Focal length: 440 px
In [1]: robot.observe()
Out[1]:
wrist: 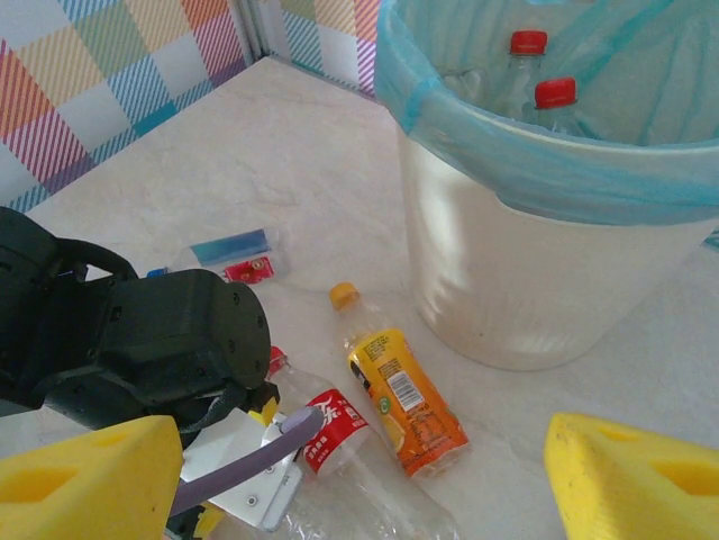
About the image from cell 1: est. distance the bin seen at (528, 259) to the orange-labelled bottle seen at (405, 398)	16.9 cm.
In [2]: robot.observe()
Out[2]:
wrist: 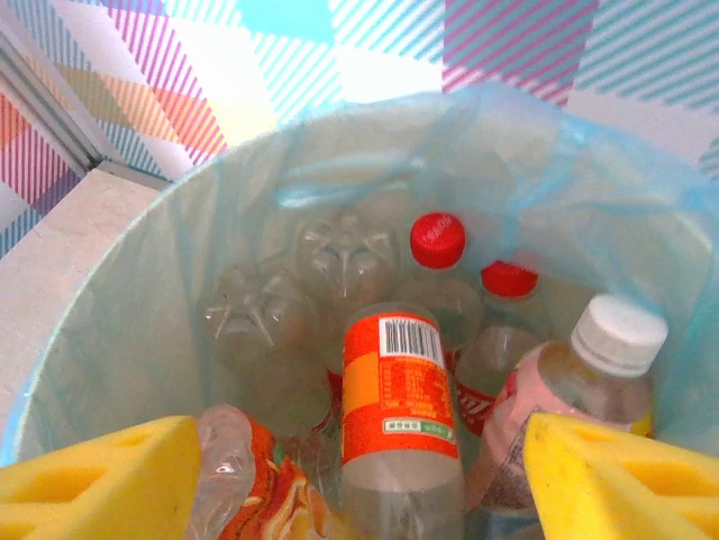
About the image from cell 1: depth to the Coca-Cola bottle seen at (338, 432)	36.6 cm.
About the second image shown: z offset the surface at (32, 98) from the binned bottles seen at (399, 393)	41.8 cm.
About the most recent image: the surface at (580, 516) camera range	7.2 cm.
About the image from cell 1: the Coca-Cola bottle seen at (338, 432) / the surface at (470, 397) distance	14.5 cm.
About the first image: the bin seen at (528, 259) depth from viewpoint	27.6 cm.
